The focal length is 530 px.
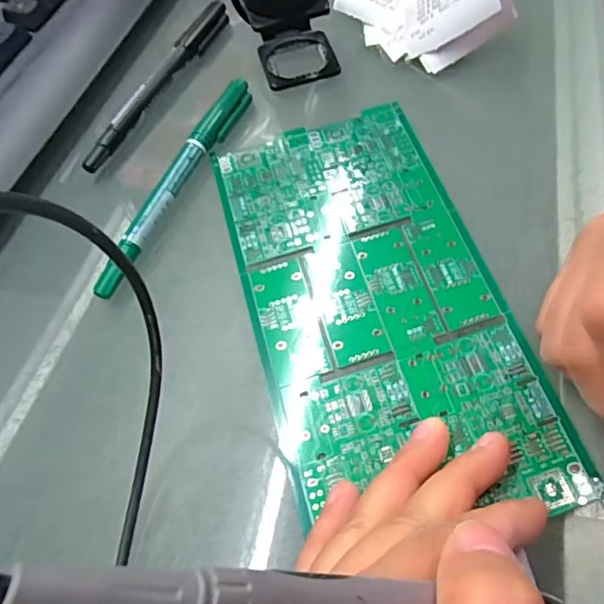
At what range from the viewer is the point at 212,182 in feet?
0.926

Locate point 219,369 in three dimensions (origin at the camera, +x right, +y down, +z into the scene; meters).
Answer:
(-0.030, 0.028, 0.219)

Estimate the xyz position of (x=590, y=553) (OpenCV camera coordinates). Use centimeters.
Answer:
(9.7, 8.5, 15.8)

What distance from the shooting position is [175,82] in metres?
0.330

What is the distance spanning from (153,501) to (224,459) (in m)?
0.027

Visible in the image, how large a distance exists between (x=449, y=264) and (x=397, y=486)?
102 mm

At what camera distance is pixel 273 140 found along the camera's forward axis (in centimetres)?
28.9

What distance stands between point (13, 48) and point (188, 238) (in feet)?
0.514

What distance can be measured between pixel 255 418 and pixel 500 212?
14.1cm

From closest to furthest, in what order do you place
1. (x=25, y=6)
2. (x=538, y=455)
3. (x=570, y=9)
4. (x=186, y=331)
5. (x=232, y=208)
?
1. (x=538, y=455)
2. (x=186, y=331)
3. (x=232, y=208)
4. (x=570, y=9)
5. (x=25, y=6)

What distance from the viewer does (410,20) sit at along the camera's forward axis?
0.307 metres

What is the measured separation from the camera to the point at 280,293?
0.234 metres

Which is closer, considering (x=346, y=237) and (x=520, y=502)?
(x=520, y=502)

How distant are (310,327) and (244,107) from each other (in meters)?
0.147

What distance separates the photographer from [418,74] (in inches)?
11.91

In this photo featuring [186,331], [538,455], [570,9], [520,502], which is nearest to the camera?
[520,502]

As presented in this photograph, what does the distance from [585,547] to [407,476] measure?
0.067 meters

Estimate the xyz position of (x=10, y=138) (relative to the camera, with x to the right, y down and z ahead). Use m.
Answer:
(-0.141, -0.080, 0.312)

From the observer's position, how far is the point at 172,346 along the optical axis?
230mm

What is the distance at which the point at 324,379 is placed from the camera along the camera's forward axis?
0.206m

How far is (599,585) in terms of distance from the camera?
0.495 ft

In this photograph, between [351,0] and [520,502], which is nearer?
[520,502]

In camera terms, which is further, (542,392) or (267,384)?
(267,384)
